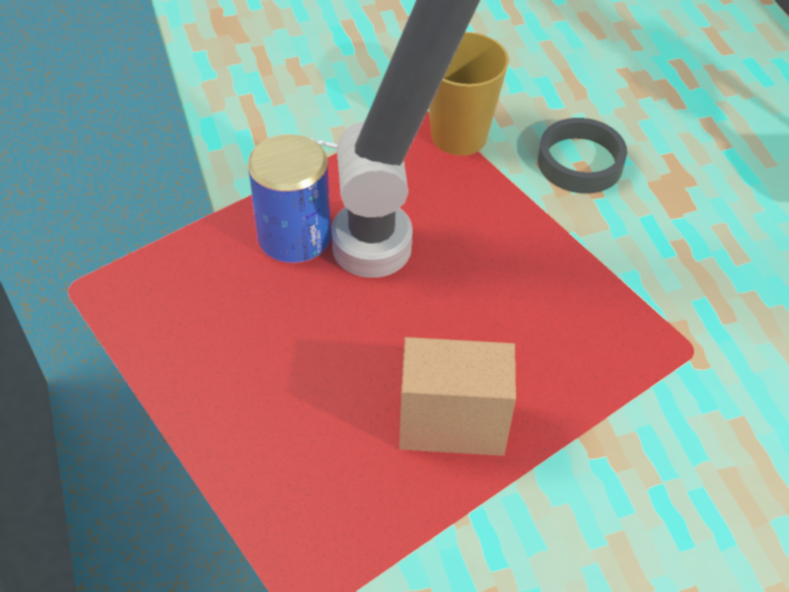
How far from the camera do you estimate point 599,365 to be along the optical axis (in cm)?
92.9

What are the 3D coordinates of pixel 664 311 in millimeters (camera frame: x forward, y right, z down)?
(970, 259, 15)

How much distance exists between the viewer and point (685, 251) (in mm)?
1018

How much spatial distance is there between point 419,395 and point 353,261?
8.35 inches

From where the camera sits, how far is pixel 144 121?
223.0 cm

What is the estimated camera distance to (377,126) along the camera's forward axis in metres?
0.86

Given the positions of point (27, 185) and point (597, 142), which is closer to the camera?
point (597, 142)

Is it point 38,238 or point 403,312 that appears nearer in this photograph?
point 403,312

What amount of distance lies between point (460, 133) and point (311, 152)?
198mm

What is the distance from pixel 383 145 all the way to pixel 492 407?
0.24 metres

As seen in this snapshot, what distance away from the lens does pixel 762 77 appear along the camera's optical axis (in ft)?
3.89

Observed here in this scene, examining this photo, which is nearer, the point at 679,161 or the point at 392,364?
the point at 392,364

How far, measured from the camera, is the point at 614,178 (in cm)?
106.3

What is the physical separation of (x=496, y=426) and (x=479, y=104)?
362mm

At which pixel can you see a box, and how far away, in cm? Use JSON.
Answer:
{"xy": [457, 396], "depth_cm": 79.9}

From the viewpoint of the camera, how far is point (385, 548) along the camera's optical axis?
0.82 metres

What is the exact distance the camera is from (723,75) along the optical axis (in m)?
1.19

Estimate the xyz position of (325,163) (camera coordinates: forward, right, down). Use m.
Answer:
(0.934, -0.063, -0.123)
